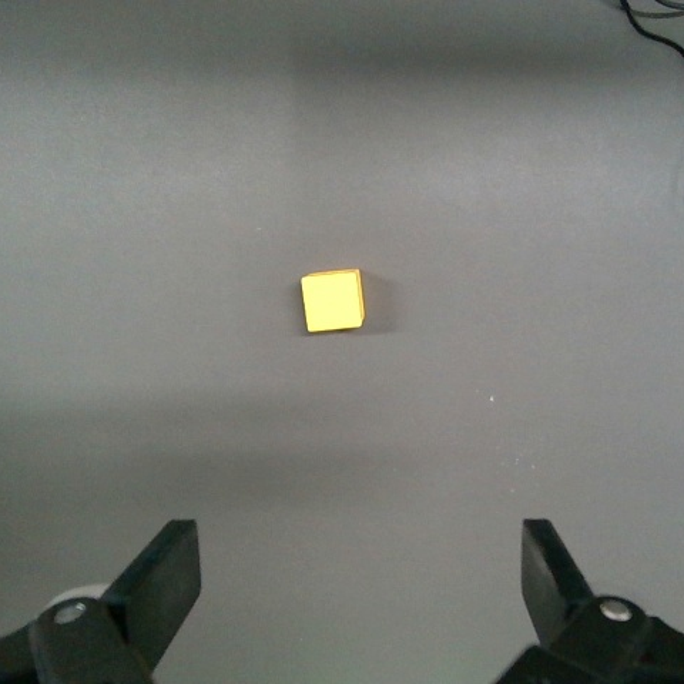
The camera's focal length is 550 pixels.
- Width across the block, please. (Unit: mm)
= 54
